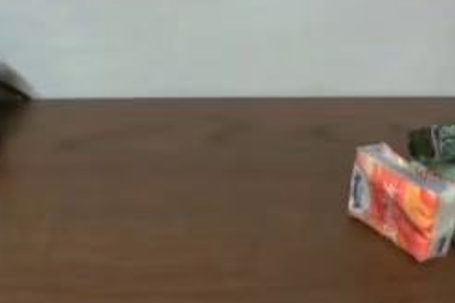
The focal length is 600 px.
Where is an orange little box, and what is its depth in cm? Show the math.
Location: (402, 199)
Edge pixels: (352, 177), (453, 229)
Apparent size = √((453 − 352)² + (229 − 177)²) = 114 px
Real size ≈ 7.2 cm
Depth = focal length × real size ÷ apparent size = 600 × 7.2 ÷ 114 = 37.9 cm
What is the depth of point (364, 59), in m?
0.592
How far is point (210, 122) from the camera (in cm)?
56.8
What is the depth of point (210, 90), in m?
0.617
